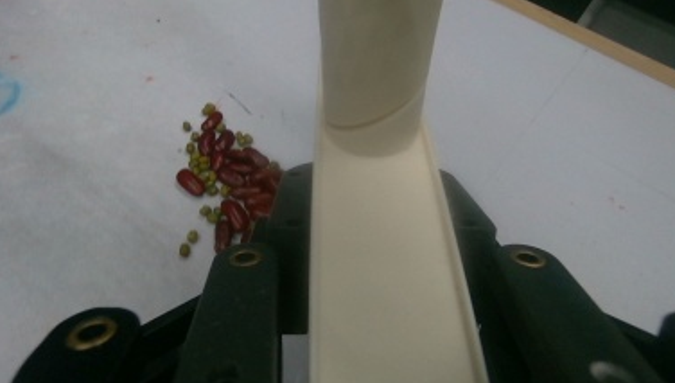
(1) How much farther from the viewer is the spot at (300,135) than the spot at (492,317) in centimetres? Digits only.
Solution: 13.8
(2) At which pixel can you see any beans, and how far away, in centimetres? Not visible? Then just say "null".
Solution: (227,186), 17.9cm
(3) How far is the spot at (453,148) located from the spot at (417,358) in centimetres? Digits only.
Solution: 17.8
